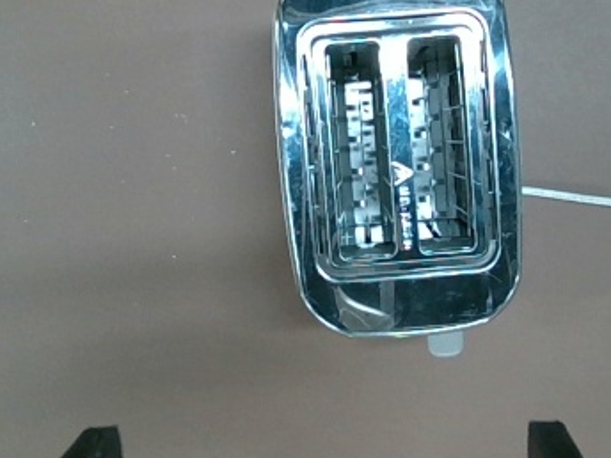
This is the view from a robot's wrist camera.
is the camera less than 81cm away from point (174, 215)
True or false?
True.
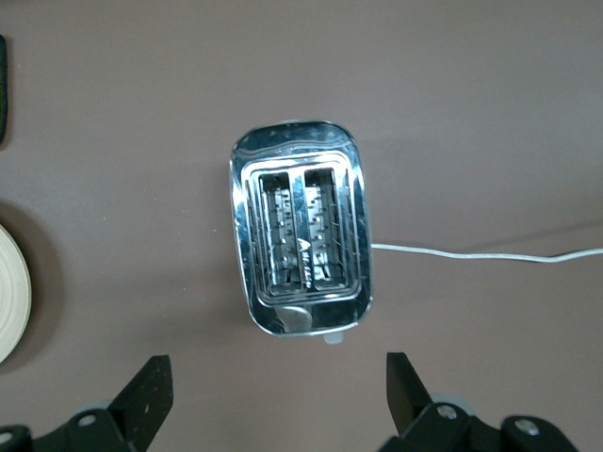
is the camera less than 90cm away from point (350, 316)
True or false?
True.
